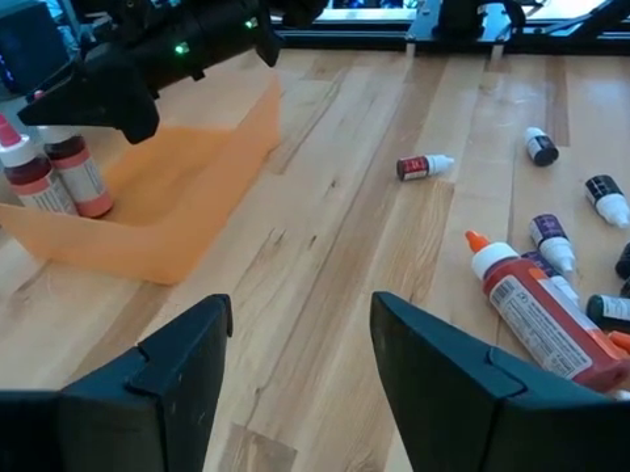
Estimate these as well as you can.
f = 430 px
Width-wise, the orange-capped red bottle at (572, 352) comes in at 3.3 cm.
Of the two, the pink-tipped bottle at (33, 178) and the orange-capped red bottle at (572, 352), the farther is the pink-tipped bottle.
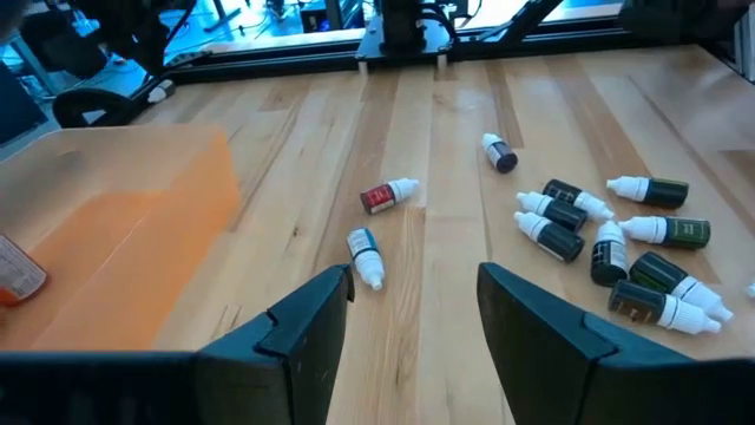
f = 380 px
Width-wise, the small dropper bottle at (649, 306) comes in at 1.7 cm.
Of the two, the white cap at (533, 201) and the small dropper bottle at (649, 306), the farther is the white cap.
